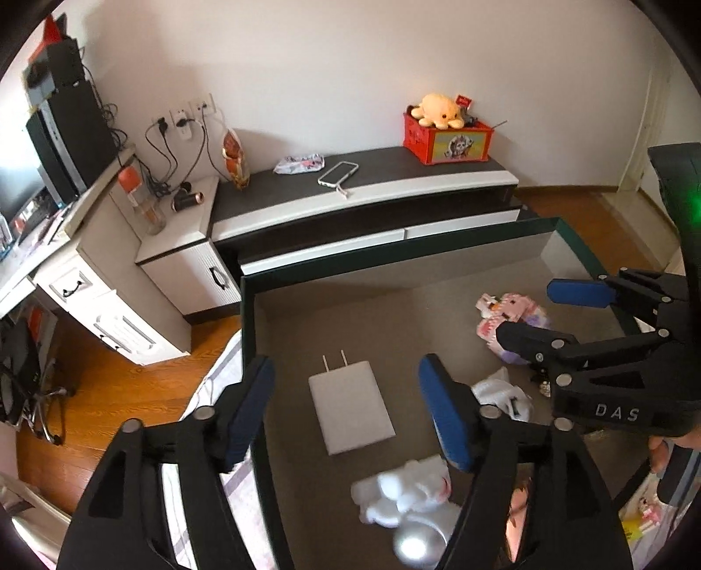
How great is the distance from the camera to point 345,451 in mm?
142

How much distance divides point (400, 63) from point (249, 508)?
3.976 ft

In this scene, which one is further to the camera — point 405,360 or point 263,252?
point 263,252

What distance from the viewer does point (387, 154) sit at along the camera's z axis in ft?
3.27

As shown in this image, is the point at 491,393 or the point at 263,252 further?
the point at 263,252

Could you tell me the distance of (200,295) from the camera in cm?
92.1

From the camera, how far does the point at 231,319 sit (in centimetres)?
106.2

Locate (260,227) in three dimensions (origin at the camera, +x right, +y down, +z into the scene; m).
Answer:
(-0.252, -0.184, 0.782)

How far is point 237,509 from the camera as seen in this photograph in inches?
4.79

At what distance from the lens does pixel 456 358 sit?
0.18 metres

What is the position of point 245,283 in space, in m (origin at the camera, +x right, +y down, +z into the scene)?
(-0.063, -0.003, 0.165)

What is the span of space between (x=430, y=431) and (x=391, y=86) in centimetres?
111.5

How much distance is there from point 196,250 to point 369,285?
0.74 meters

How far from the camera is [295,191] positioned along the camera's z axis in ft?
2.84

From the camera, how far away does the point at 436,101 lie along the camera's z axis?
0.77m

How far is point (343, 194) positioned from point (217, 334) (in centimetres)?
74.1

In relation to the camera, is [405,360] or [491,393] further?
[405,360]

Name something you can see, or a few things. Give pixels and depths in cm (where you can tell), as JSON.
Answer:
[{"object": "open green-rimmed box", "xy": [443, 244], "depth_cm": 18.5}, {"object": "low cabinet", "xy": [373, 193], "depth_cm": 83.0}, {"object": "red crate", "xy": [447, 138], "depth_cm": 84.9}, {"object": "silver ball", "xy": [416, 544]}, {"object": "white charger", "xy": [351, 406], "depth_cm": 14.4}, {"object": "phone", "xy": [338, 172], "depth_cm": 91.3}]
